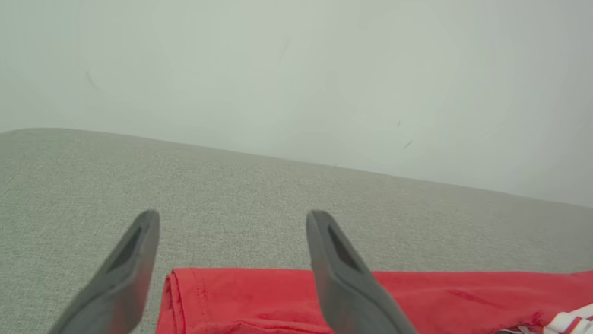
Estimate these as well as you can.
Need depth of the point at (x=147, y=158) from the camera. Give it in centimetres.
The depth is 40 cm.

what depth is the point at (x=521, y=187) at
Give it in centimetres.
It's 81 cm away.

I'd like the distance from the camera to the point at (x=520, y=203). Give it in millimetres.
I'd estimate 575 mm.

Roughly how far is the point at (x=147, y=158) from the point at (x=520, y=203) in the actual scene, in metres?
roughly 0.51 m

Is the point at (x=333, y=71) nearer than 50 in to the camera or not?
Yes

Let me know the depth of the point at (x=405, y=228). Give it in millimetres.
Around 393 mm.

